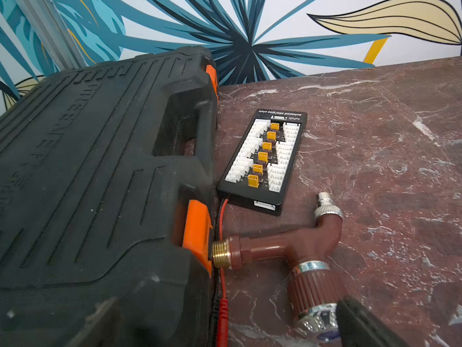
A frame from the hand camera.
Q: Regarding the picture, is the brown nozzle down or up from the connector board at (255, 177)? Format: JSON
A: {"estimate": "down"}
Q: is the brown nozzle right of your jaws? Format: JSON
A: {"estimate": true}
Q: As seen in the picture, which way should the gripper move horizontally to close the gap between itself and the connector board at (255, 177)? Format: JSON
A: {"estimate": "right"}
